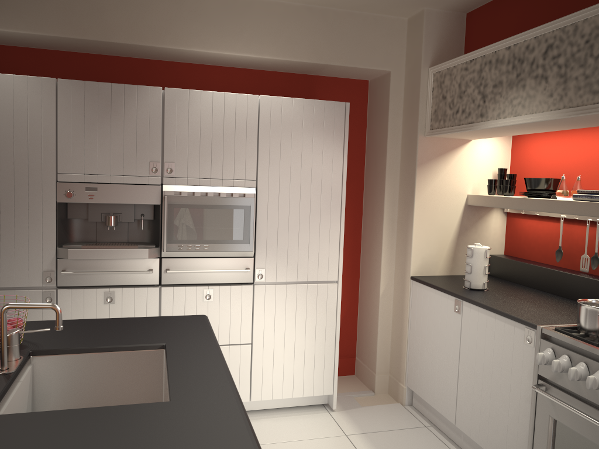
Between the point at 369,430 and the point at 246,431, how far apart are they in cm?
245

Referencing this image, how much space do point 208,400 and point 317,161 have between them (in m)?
2.32

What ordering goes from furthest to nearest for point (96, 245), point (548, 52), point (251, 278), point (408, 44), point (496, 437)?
point (408, 44) > point (251, 278) > point (96, 245) > point (496, 437) > point (548, 52)

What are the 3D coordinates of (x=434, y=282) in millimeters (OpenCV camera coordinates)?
(971, 439, 3719)

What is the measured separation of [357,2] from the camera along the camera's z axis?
3736 millimetres

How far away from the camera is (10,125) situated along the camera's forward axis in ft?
10.1

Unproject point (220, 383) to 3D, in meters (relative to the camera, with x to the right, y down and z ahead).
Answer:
(-0.26, 0.53, 1.71)

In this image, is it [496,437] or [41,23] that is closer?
[496,437]

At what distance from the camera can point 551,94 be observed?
268cm

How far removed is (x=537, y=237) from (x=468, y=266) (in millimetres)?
703

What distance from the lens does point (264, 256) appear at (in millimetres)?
3593

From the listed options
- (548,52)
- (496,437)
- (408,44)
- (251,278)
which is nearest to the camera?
(548,52)

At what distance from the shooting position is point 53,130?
10.4 feet

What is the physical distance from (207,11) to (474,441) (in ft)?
10.9

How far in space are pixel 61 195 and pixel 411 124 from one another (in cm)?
252

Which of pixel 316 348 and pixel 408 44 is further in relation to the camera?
pixel 408 44

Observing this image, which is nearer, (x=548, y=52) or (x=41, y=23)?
(x=548, y=52)

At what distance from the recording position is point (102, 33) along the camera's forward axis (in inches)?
136

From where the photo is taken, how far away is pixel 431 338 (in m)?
3.67

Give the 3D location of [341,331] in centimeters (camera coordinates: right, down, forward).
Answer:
(38, 98, 461)

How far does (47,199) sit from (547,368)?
297cm

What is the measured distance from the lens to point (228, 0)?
367cm

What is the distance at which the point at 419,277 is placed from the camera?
3.91 meters
